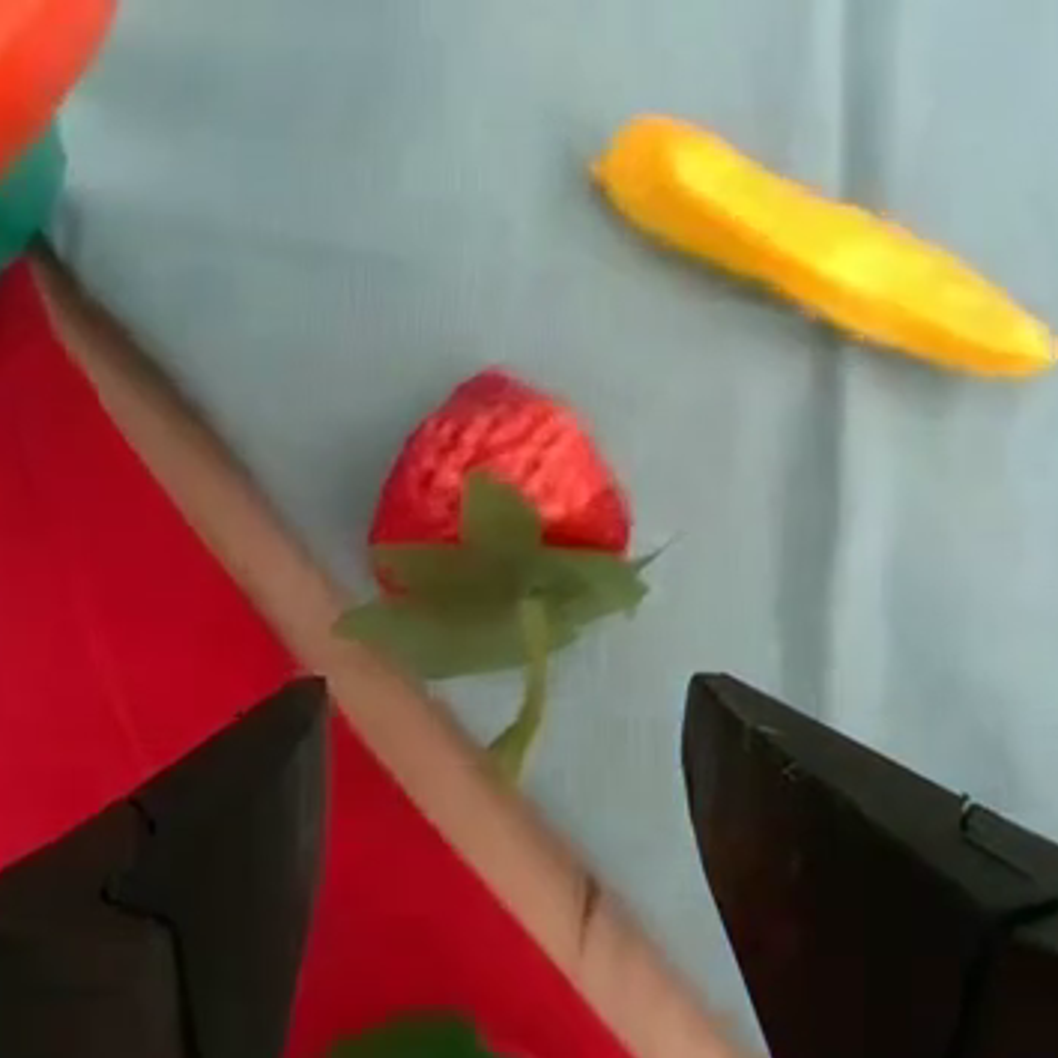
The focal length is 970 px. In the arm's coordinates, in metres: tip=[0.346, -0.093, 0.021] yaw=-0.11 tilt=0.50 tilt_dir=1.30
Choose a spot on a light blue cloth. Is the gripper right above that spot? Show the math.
Light blue cloth: pixel (1014, 569)
Where the gripper would land: (454, 712)
Gap right in the picture ≈ 0.081 m
Gap up in the picture ≈ 0.020 m
Picture right, in the arm's axes = (cos(yaw), sin(yaw)) = (cos(-0.11), sin(-0.11)) = (0.994, -0.110)
Picture up, in the arm's axes = (-sin(yaw), cos(yaw)) = (0.110, 0.994)
Move = gap right × picture right + gap up × picture up = 0.081 × (0.994, -0.110) + 0.020 × (0.110, 0.994) = (0.083, 0.011) m
New position = tip + move = (0.346, -0.093) + (0.083, 0.011) = (0.429, -0.082) m
Distance to move = √(0.083² + 0.011²) = 0.084 m
Lined up (within 0.02 m)? 0.084 ≥ 0.02, so no
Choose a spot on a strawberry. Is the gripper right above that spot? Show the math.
Strawberry: pixel (500, 518)
Where the gripper would land: (454, 712)
Gap right in the picture ≈ 0.001 m
Gap up in the picture ≈ 0.022 m
Picture right, in the arm's axes = (cos(yaw), sin(yaw)) = (cos(-0.11), sin(-0.11)) = (0.994, -0.110)
Picture up, in the arm's axes = (-sin(yaw), cos(yaw)) = (0.110, 0.994)
Move = gap right × picture right + gap up × picture up = 0.001 × (0.994, -0.110) + 0.022 × (0.110, 0.994) = (0.003, 0.022) m
New position = tip + move = (0.346, -0.093) + (0.003, 0.022) = (0.349, -0.071) m
Distance to move = √(0.003² + 0.022²) = 0.022 m
Lined up (within 0.02 m)? 0.022 ≥ 0.02, so no
